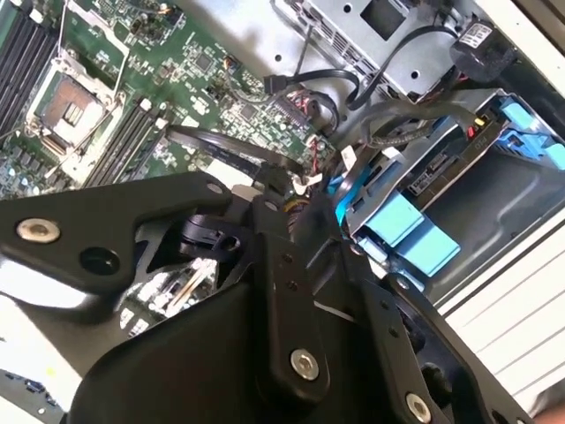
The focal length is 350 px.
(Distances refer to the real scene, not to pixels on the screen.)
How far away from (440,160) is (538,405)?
623 millimetres

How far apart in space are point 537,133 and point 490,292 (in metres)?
0.245

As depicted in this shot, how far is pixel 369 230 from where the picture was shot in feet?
0.695

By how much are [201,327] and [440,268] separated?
0.179 m

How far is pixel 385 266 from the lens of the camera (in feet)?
0.705

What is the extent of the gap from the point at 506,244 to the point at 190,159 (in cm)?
27.0

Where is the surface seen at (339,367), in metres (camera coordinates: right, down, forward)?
(0.012, 0.034, 0.075)

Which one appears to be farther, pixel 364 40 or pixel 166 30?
pixel 166 30

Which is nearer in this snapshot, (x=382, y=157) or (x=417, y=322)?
(x=417, y=322)

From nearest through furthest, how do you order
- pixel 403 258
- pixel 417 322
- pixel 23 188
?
pixel 417 322 → pixel 403 258 → pixel 23 188

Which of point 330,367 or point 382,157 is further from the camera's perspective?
point 382,157

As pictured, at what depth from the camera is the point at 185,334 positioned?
0.066 m

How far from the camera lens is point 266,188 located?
0.135 m

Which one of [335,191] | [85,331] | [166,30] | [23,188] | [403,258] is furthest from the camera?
[23,188]

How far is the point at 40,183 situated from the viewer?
14.20 inches

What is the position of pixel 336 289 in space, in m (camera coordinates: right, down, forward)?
(0.016, 0.023, 0.101)

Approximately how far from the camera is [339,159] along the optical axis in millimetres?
308

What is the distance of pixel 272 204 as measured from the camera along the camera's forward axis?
121 millimetres

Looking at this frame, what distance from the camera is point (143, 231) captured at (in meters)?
0.083

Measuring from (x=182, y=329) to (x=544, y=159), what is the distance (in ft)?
0.765

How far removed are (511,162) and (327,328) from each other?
23.7 cm

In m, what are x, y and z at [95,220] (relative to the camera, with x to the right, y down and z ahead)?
(-0.039, 0.002, 0.073)

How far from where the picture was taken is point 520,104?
0.178 metres
